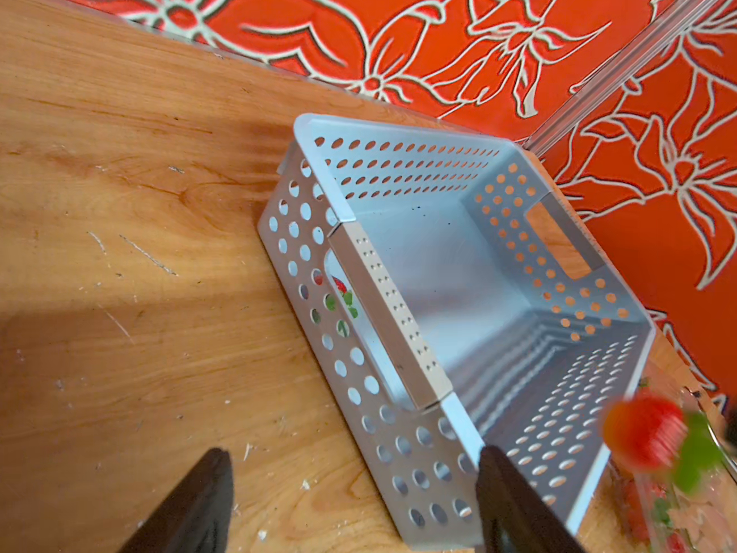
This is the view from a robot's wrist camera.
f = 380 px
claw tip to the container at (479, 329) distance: 10 in.
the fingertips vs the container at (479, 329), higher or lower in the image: Lower.
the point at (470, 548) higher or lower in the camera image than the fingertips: Lower.
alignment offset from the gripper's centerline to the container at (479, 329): 4 in right, 5 in down.
